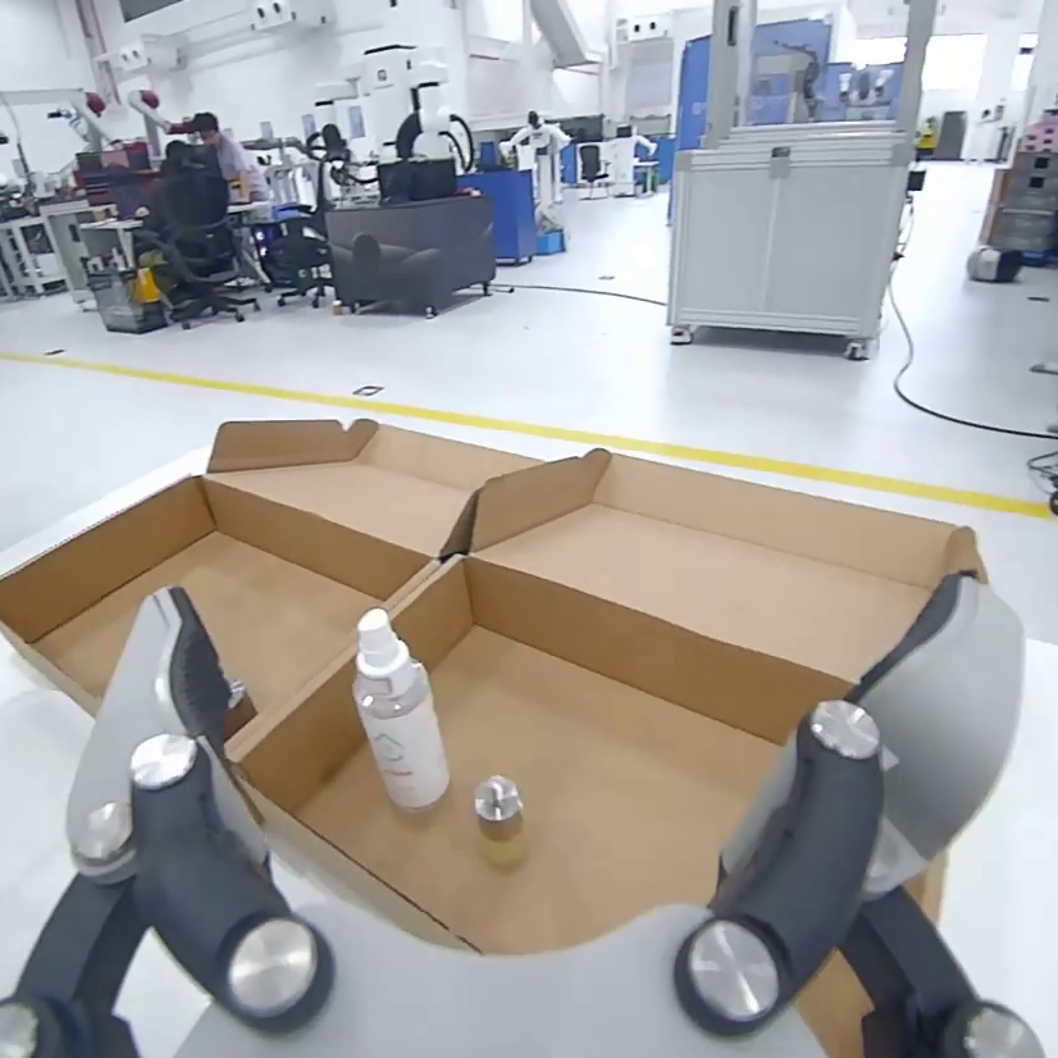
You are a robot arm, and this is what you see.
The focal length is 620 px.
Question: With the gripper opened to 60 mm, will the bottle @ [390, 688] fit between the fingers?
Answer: yes

